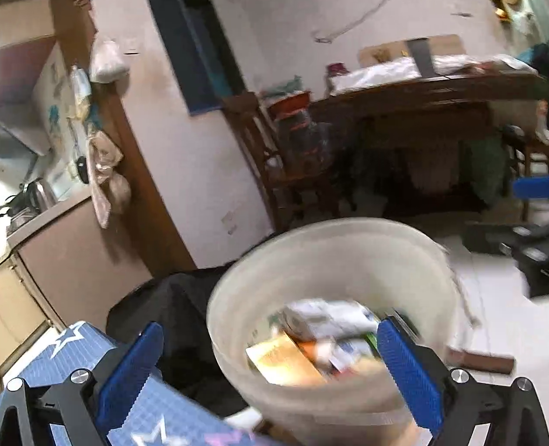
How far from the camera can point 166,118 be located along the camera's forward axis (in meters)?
1.020

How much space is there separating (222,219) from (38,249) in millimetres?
861

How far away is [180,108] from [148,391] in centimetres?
115.5

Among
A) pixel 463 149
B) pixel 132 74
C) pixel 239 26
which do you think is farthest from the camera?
pixel 239 26

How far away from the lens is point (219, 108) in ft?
4.390

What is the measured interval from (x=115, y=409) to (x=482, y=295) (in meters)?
1.033

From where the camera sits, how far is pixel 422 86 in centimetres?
56.3

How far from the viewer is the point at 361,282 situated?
0.355 metres

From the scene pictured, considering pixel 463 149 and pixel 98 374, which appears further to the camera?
pixel 463 149

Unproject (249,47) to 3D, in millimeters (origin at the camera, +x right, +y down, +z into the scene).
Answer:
(-180, -1320, 1680)

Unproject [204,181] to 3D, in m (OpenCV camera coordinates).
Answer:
(-0.320, -0.193, 1.194)

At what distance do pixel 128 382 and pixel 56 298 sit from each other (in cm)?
109.1

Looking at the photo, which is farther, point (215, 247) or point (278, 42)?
point (278, 42)

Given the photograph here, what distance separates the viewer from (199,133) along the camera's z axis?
1190 millimetres

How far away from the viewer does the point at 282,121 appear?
1.675 metres

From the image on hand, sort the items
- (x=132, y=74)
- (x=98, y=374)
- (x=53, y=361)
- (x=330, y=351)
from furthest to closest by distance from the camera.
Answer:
(x=132, y=74) > (x=53, y=361) > (x=330, y=351) > (x=98, y=374)

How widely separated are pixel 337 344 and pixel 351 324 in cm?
3.3

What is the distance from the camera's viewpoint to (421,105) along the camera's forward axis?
58.8cm

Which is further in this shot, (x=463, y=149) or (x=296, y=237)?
(x=463, y=149)

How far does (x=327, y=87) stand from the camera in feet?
5.392

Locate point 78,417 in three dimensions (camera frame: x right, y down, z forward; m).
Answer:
(-0.050, 0.048, 0.039)

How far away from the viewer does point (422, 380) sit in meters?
0.063

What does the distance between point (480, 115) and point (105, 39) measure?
132.7cm
